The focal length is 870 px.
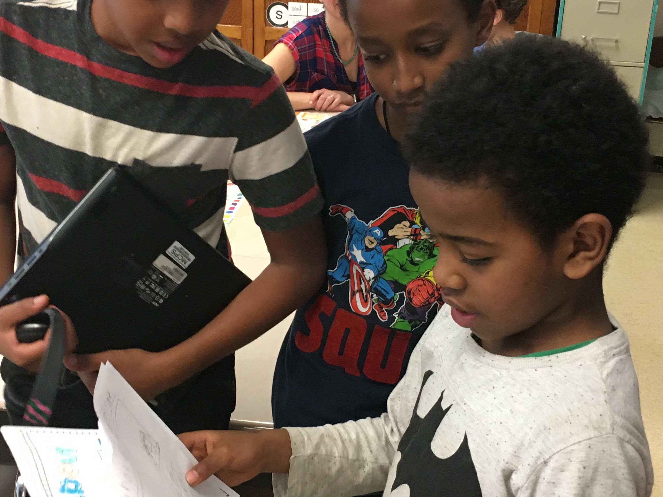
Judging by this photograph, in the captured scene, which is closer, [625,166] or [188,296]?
[625,166]

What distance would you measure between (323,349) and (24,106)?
46cm

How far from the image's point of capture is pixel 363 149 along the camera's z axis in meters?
1.07

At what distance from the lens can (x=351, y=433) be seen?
1.01 meters

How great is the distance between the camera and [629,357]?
0.79 meters

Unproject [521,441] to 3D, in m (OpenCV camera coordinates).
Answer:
(0.16, 0.17, 0.75)

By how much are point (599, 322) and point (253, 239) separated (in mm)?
1267

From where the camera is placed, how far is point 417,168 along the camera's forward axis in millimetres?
803

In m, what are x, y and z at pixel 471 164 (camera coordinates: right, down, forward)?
(0.12, -0.07, 0.76)

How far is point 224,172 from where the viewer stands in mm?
985

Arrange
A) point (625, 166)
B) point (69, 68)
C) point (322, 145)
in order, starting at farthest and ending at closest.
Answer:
point (322, 145) → point (69, 68) → point (625, 166)

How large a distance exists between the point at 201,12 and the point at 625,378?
53 cm

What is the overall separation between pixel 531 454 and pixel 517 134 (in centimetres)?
27

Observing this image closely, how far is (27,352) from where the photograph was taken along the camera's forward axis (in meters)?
0.95

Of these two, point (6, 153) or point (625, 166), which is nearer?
point (625, 166)

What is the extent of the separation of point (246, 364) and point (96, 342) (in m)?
0.58

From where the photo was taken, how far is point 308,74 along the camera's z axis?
8.46 feet

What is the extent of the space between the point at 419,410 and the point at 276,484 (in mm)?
191

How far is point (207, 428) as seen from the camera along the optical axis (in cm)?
111

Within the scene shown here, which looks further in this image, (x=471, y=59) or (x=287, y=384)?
(x=287, y=384)

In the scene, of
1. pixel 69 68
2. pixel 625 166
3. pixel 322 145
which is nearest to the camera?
pixel 625 166

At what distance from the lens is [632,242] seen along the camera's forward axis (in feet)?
12.7

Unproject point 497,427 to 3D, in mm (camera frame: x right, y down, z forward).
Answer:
(149, 161, 784)
